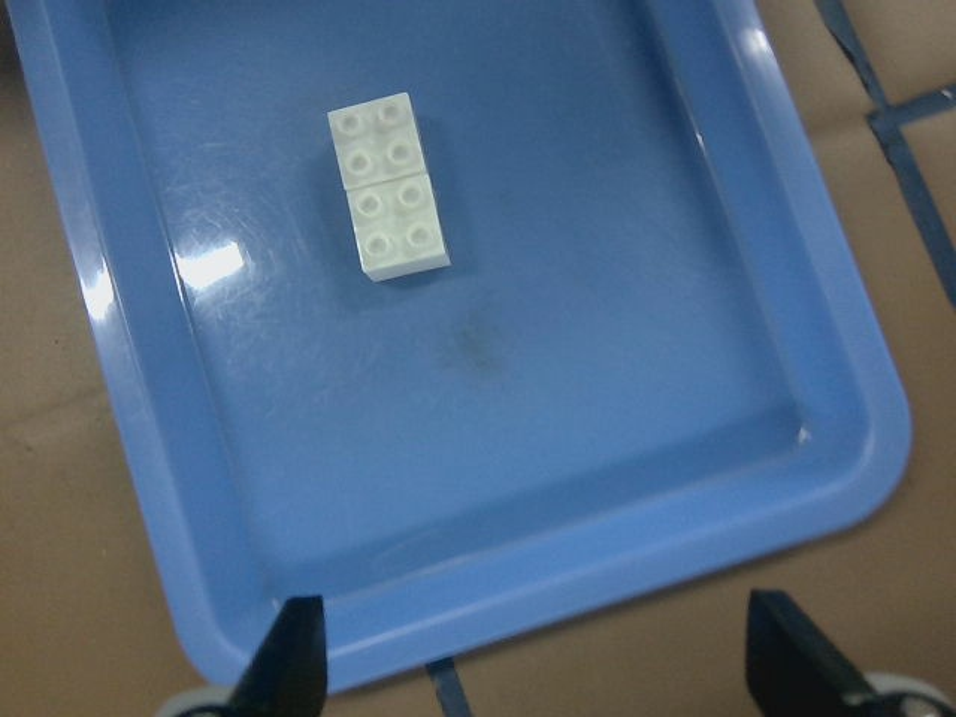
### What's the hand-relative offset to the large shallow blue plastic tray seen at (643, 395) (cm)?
5.0 centimetres to the right / 3.4 centimetres up / 11.0 centimetres forward.

